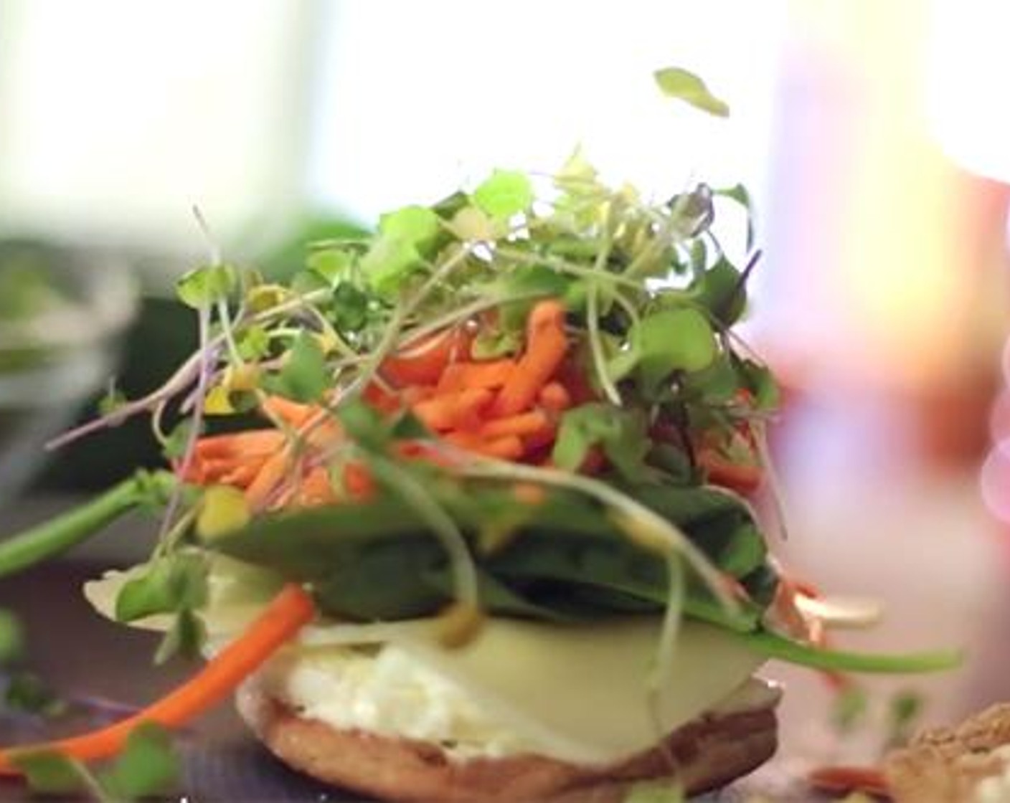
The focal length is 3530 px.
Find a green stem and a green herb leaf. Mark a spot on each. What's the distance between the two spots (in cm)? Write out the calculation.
Green stem: at (851, 659), depth ≈ 61.5 cm
Green herb leaf: at (606, 436), depth ≈ 59.7 cm
Difference across the image ≈ 5.8 cm
Depth difference = 61.5 - 59.7 = 1.8 cm
Distance = √(difference across the image² + depth difference²) = √(5.8² + 1.8²) = 6.1 cm
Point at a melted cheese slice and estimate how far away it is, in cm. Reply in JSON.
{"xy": [500, 671], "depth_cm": 59.2}
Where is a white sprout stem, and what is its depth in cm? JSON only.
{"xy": [618, 505], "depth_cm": 56.8}
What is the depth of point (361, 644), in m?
0.607
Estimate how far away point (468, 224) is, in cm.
63.7
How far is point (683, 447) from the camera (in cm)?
63.4
